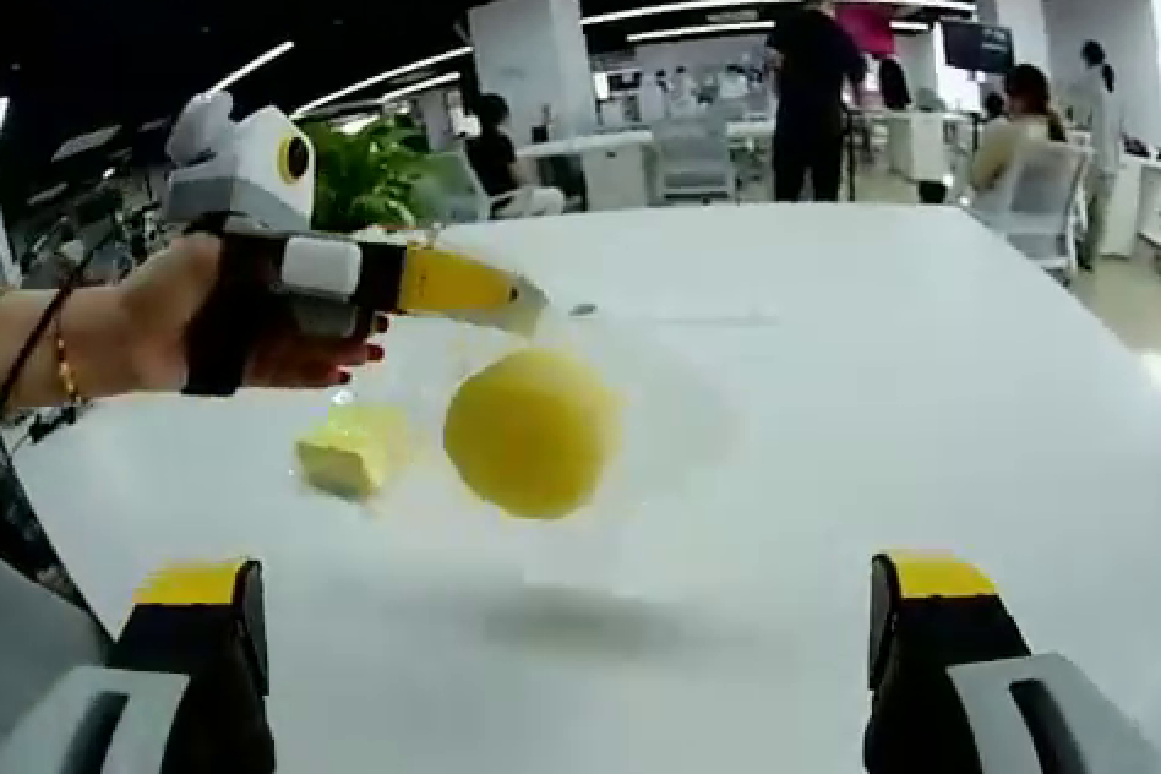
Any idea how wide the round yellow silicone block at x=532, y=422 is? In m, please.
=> 0.070
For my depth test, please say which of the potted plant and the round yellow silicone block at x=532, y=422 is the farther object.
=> potted plant
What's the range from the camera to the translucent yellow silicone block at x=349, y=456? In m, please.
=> 0.372
